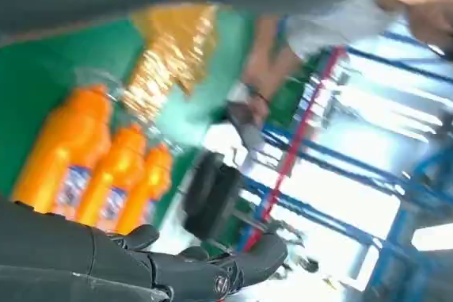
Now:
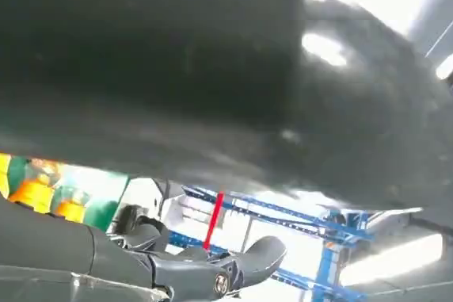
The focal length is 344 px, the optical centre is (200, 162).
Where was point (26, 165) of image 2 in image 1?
[123, 111]
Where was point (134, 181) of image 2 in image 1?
[214, 128]
